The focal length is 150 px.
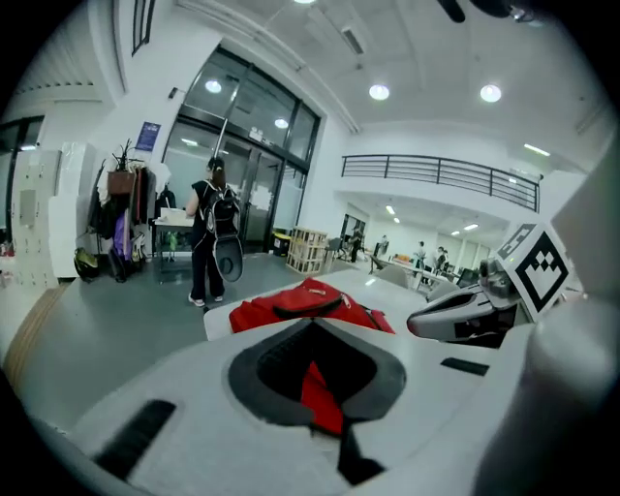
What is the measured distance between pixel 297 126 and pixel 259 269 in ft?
13.068

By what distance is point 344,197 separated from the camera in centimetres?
542.4

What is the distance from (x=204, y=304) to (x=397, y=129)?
21.002 feet

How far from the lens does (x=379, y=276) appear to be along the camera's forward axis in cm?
152.2

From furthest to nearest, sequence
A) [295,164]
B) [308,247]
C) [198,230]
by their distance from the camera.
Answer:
[295,164], [308,247], [198,230]

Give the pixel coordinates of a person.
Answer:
(209, 232)

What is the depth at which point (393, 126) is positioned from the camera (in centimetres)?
360.8

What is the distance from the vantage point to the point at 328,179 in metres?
4.433

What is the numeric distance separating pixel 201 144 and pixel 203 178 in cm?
64.4

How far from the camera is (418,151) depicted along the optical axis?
10.543 feet

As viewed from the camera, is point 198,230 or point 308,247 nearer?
point 198,230

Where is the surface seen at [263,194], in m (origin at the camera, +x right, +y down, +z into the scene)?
(-1.106, -1.288, 3.279)

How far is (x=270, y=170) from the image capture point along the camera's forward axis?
10.600 ft

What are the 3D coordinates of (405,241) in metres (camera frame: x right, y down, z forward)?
(4.516, -0.312, 6.194)

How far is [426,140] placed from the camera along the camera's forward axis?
3.043 m

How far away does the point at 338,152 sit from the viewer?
14.495 ft

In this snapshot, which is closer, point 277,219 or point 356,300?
point 356,300

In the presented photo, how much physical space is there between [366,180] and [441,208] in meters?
2.379
